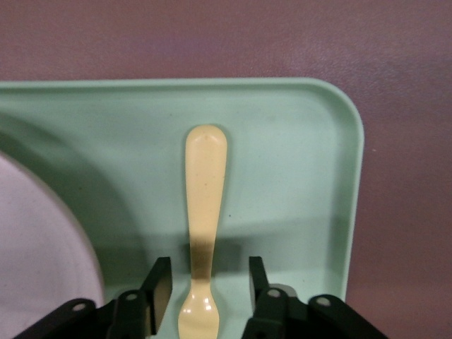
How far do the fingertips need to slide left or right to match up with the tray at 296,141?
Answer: 0.05 m right
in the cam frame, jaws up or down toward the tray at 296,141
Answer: Up
